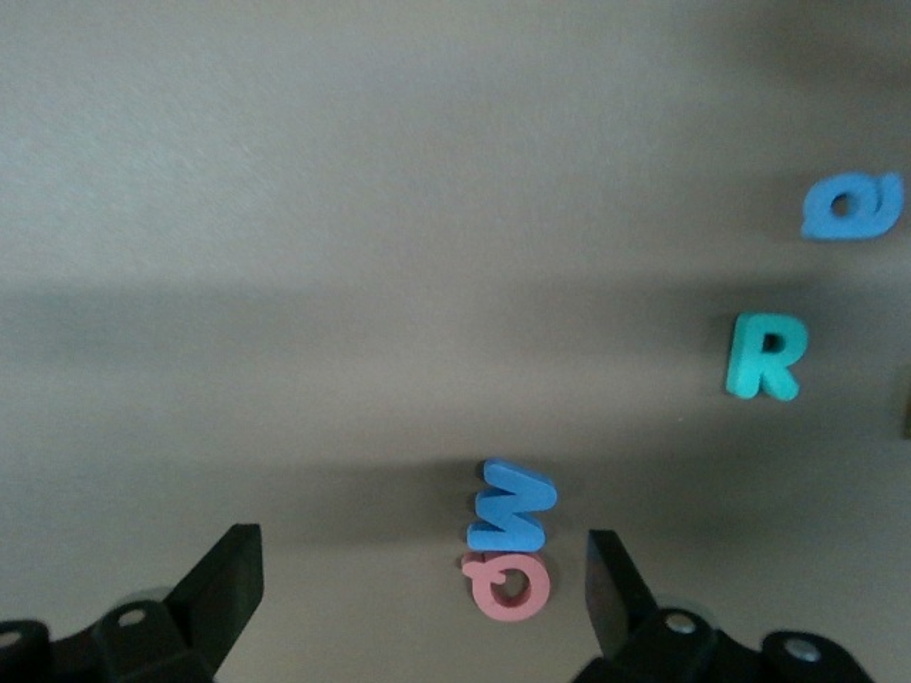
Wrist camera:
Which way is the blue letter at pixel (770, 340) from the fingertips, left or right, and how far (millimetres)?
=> 134 mm to the right, more or less.
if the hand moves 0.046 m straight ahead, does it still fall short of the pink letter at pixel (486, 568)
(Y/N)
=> Y
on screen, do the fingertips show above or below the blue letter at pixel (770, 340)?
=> The fingertips appear below the blue letter at pixel (770, 340) in the picture.
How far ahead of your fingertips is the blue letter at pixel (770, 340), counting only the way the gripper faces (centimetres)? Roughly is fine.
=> 6 cm along the approach axis.
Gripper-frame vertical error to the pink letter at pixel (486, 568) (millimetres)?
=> It's 36 mm down in the gripper's frame.
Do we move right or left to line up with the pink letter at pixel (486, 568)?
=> I'm going with right.
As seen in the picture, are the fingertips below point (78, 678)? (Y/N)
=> N.
